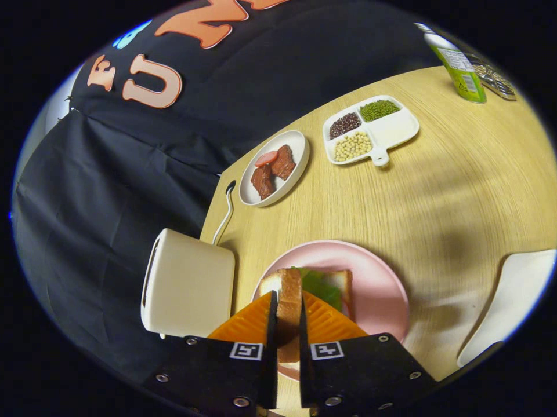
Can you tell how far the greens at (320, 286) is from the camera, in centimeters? 17.4 centimeters
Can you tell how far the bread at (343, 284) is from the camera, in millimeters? 167 millimeters
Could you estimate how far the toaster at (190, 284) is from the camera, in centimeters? 26.7 centimeters
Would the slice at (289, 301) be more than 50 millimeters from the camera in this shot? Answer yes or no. yes
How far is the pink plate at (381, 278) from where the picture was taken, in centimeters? 14.6 centimeters
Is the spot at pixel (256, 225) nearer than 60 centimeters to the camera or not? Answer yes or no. yes
